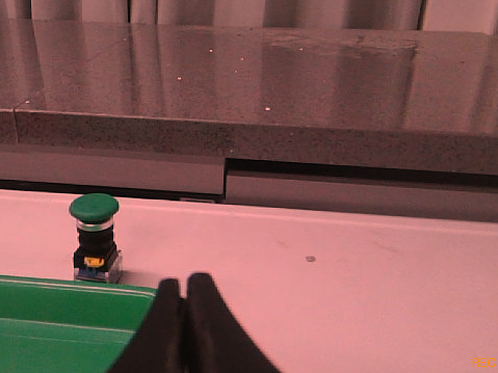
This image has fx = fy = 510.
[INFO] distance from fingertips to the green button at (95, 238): 287 mm.
